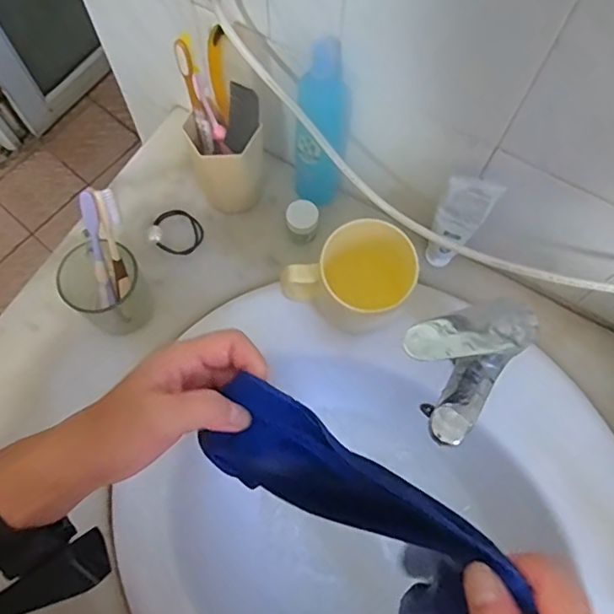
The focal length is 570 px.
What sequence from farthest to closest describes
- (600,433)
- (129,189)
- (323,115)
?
(129,189), (600,433), (323,115)

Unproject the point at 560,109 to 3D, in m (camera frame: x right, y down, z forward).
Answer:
(0.184, -0.143, 0.412)

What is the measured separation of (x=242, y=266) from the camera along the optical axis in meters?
0.617

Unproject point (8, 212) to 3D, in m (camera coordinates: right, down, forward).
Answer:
(-0.785, -0.247, 1.491)

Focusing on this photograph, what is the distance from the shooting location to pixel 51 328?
59.0 centimetres

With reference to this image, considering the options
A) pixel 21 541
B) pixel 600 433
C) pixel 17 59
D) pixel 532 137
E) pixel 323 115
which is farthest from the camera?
pixel 17 59

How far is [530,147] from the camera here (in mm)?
457

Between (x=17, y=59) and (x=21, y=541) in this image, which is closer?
(x=21, y=541)

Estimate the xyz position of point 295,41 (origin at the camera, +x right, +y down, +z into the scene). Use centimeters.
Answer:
(-1.0, -23.1, 49.4)

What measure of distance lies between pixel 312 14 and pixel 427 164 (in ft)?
0.529

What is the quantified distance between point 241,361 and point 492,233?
324 mm

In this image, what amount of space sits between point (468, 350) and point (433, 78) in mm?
221

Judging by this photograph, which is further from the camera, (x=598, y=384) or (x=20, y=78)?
(x=20, y=78)

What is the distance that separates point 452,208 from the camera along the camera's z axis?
525 millimetres

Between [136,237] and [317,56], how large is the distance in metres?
0.274

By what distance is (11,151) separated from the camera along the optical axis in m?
1.541

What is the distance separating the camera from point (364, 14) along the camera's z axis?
1.431ft

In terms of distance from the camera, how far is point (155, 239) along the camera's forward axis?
611mm

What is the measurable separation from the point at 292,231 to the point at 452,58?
24.3 cm

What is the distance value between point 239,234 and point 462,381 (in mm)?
296

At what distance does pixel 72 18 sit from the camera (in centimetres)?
144.4

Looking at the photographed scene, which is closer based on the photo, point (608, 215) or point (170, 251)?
point (608, 215)

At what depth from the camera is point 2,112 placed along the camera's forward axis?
4.779 feet
